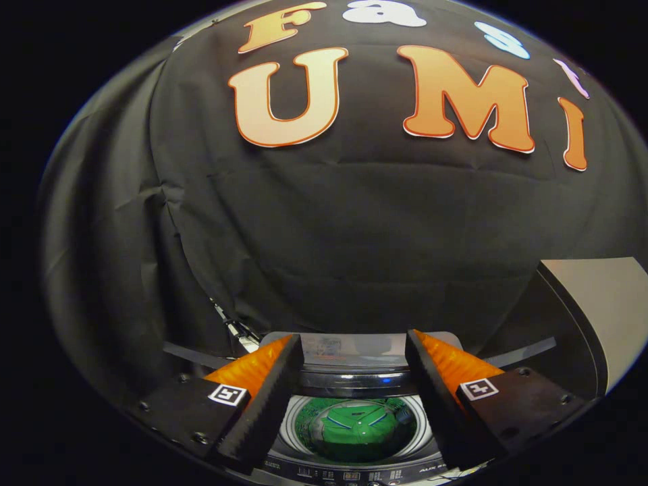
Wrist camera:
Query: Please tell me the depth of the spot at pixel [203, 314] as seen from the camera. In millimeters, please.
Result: approx. 723 mm
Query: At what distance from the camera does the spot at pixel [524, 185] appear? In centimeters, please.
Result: approx. 37.6 cm
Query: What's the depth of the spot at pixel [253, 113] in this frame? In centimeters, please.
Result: approx. 46.5 cm
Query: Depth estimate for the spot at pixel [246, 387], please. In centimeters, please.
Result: approx. 7.6 cm
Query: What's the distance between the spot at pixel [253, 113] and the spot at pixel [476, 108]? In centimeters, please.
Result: approx. 57.3 cm
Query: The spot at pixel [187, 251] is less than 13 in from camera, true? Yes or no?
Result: no
